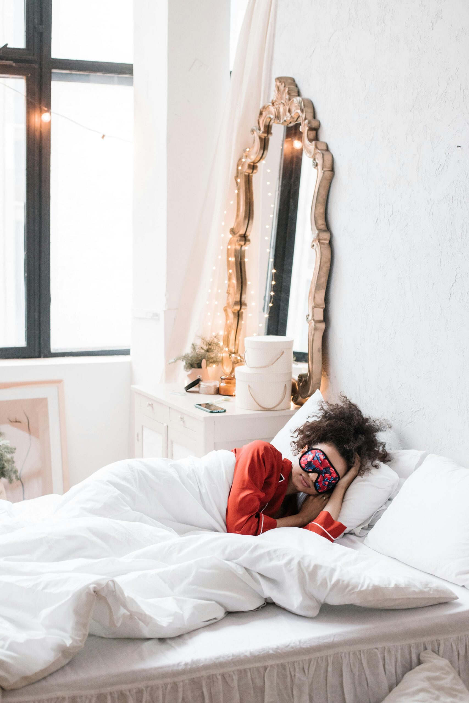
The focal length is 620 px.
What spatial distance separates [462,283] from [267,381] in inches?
39.0

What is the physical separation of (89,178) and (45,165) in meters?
0.27

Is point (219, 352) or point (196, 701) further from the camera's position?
point (219, 352)

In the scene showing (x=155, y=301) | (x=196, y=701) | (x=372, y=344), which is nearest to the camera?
(x=196, y=701)

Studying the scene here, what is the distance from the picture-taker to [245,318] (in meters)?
3.23

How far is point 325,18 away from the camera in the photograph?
8.46 ft

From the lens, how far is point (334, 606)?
150 cm

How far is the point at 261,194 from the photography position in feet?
10.1

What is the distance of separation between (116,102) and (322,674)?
3512 mm

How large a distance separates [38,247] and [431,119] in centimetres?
255

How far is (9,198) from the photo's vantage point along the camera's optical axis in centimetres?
373

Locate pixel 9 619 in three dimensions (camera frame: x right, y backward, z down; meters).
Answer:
(-0.44, -1.22, 0.52)

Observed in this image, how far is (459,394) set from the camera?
193 cm

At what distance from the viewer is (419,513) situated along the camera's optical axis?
1.76 meters

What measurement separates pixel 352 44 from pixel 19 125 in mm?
2168

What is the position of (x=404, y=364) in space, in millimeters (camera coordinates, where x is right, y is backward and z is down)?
(593, -2182, 45)

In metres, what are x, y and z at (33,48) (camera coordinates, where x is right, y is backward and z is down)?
(-1.18, -3.68, -1.79)

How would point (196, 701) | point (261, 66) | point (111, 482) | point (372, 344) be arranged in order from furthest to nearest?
1. point (261, 66)
2. point (372, 344)
3. point (111, 482)
4. point (196, 701)

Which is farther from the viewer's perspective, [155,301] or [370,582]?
[155,301]

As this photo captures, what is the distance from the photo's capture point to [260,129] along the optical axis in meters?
3.02

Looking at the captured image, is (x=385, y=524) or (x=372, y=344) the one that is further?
(x=372, y=344)

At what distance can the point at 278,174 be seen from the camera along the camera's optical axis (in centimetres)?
295

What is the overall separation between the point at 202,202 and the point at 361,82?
133 cm
